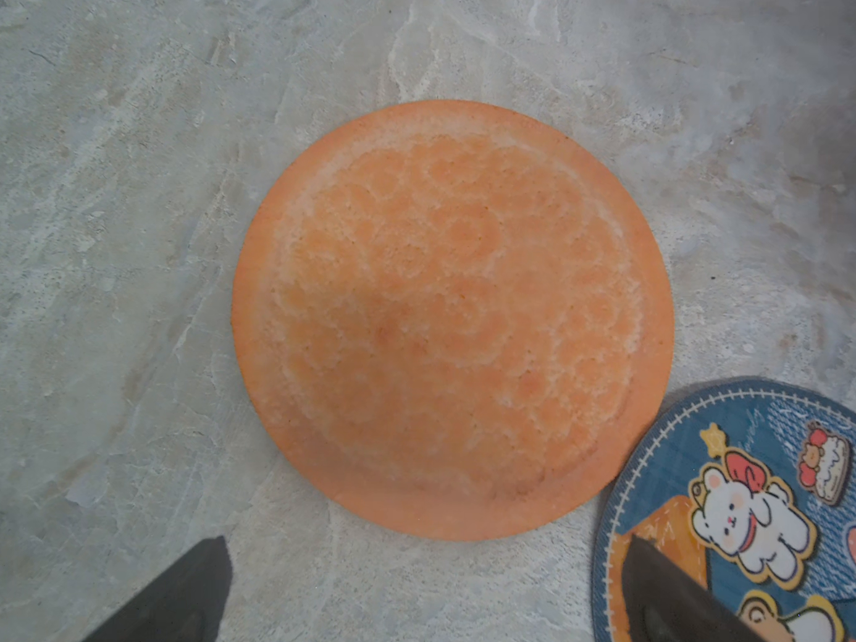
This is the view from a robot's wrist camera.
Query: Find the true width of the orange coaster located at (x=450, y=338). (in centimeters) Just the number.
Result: 20.2
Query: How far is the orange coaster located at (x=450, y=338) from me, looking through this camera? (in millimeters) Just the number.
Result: 187
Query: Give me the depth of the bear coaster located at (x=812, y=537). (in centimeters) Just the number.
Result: 18.0
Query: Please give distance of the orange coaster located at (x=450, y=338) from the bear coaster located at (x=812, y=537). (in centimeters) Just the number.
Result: 17.7
